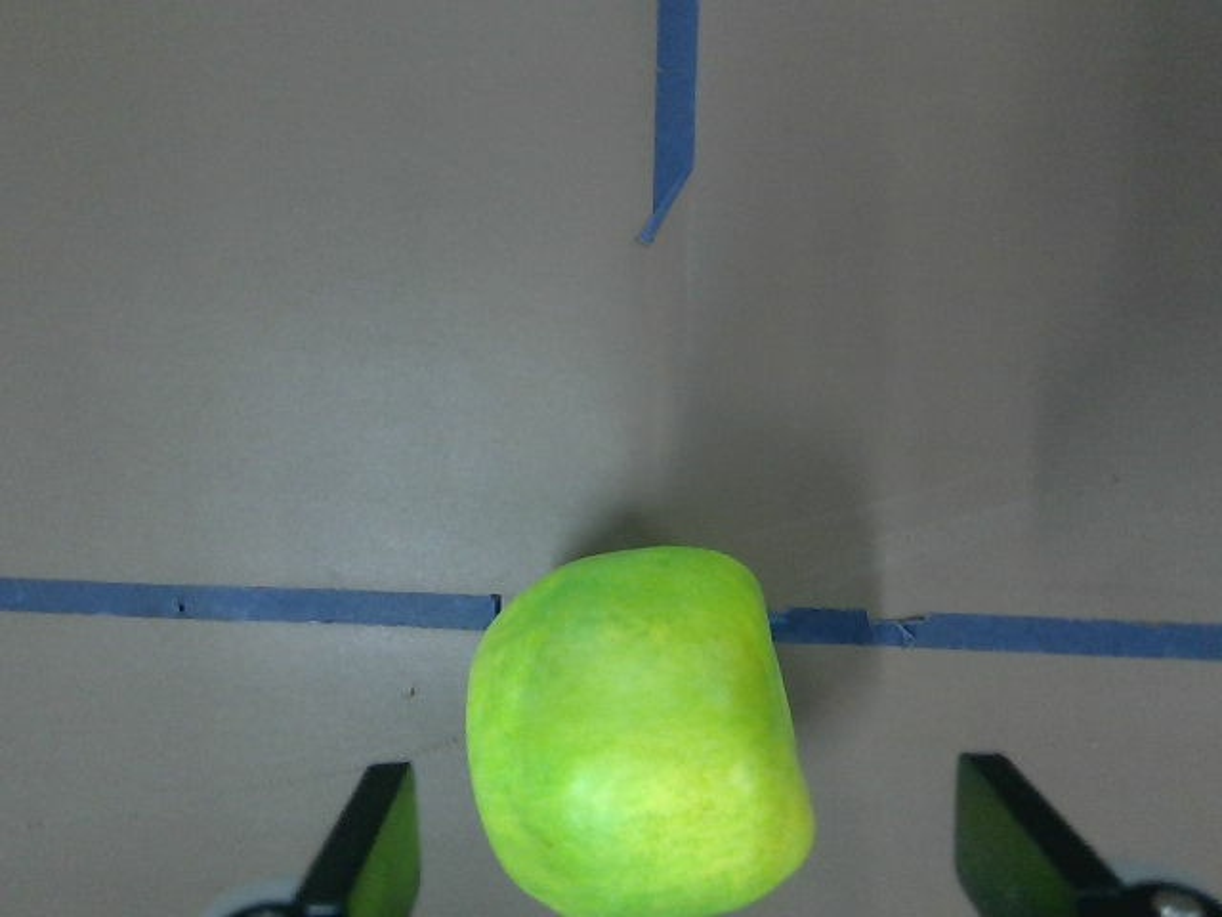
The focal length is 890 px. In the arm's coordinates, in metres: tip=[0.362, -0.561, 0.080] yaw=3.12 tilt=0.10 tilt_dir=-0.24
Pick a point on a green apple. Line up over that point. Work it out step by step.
Green apple: at (638, 782)
Spot straight below the gripper: (681, 749)
Error right in the picture: about -0.008 m
Error up in the picture: about -0.006 m
Picture right, in the arm's axes = (cos(yaw), sin(yaw)) = (cos(3.12), sin(3.12)) = (-1.000, 0.022)
Picture up, in the arm's axes = (-sin(yaw), cos(yaw)) = (-0.022, -1.000)
Move = error right * picture right + error up * picture up = -0.008 * (-1.000, 0.022) + (-0.006) * (-0.022, -1.000) = (0.008, 0.006) m
New position = tip + move = (0.362, -0.561) + (0.008, 0.006) = (0.370, -0.555) m
Distance to move = sqrt(0.008^2 + 0.006^2) = 0.010 m
Lined up before the move (within 0.02 m)? 0.010 < 0.02, so yes
